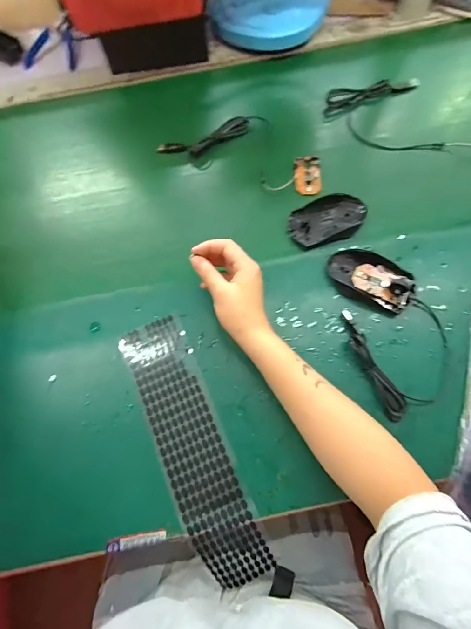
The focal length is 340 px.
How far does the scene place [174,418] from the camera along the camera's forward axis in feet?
1.32

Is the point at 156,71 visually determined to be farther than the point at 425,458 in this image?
Yes

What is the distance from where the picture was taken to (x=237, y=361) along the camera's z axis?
419mm

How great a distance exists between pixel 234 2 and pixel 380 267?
1.772 ft

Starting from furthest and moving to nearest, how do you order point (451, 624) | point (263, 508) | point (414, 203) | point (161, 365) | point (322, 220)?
1. point (414, 203)
2. point (322, 220)
3. point (161, 365)
4. point (263, 508)
5. point (451, 624)

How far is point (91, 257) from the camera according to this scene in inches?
19.44

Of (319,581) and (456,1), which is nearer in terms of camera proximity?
(319,581)

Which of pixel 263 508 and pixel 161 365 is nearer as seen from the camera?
pixel 263 508

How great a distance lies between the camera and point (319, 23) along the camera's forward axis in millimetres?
598

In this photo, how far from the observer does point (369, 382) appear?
40.3cm

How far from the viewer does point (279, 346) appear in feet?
1.23

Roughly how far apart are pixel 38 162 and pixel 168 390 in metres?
0.51

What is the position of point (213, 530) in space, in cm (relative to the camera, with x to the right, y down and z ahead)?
(-2.3, 23.4, 36.5)

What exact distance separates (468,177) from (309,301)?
334 mm

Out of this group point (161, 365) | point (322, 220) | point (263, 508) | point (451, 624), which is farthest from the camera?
point (322, 220)

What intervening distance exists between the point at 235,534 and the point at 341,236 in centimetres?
39.6

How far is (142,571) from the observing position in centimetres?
44.6

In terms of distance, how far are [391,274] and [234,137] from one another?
332mm

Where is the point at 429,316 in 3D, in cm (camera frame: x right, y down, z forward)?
(24.6, 0.2, 42.6)

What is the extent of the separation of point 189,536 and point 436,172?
24.45 inches

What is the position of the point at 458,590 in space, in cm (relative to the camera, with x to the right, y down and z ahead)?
(15.6, 19.2, 23.5)

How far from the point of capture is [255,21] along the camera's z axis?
59.4cm

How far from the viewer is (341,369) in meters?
0.41
